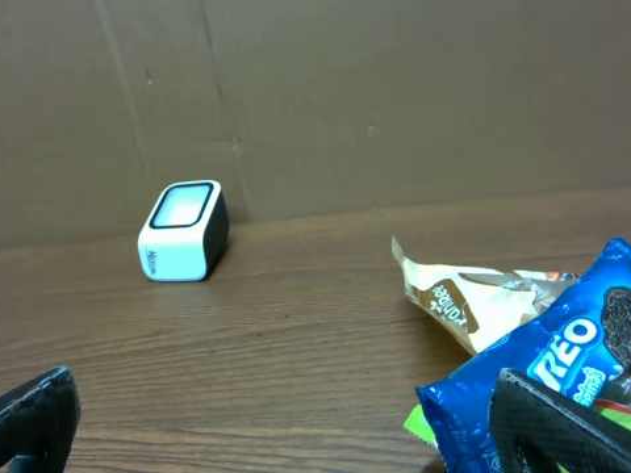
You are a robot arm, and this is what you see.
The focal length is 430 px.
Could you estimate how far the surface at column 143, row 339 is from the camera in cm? Roughly 42.1cm.
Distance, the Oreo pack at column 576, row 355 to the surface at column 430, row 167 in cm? Roughly 41.0cm.
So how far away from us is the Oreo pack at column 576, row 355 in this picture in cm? Roughly 22.9cm.
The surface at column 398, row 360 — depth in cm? Roughly 35.6cm.
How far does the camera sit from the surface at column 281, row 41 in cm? Roughly 54.7cm.
